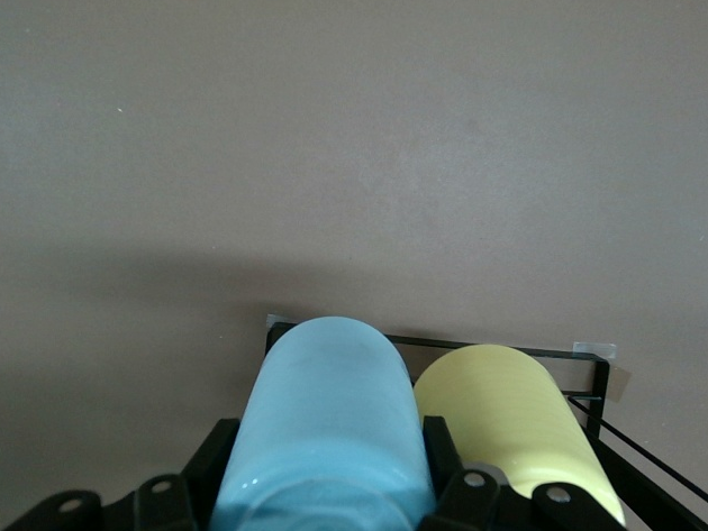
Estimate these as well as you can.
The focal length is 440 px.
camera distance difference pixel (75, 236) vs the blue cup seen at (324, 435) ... 17 centimeters
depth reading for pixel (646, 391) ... 30 centimeters
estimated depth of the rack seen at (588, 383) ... 30 centimeters
